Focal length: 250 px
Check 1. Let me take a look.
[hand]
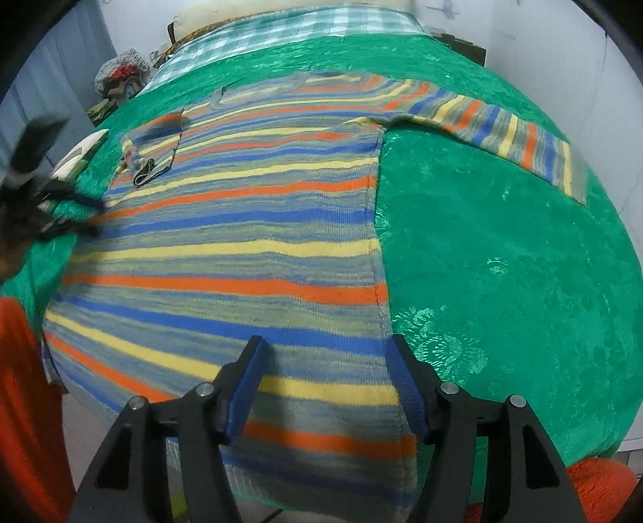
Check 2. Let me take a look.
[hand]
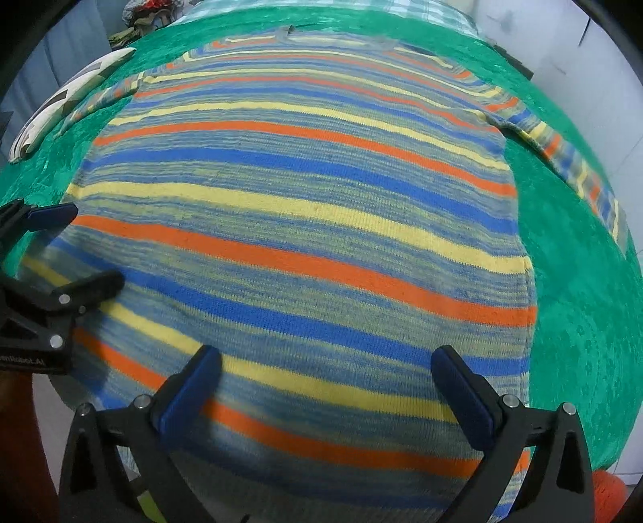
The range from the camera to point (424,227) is twelve centimetres.
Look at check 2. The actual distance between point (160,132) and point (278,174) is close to twelve centimetres.
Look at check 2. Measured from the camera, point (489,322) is eleven centimetres away.
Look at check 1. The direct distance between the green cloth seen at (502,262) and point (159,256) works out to twenty-four centimetres.
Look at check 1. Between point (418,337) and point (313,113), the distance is twenty-five centimetres.
